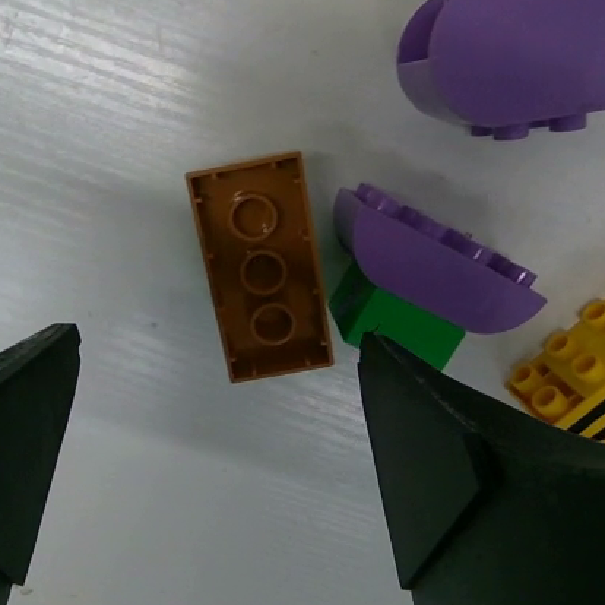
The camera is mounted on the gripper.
- required lateral move for the green brick at x=363, y=309: right
- the orange-brown lego at x=253, y=203 side-to-side offset relative to the gripper (mm; use signs: + is left): -10
- fingers to the orange-brown lego at x=253, y=203 forward along the gripper's pointing direction (mm): 35
- measured depth of the green brick at x=363, y=309 (mm): 166
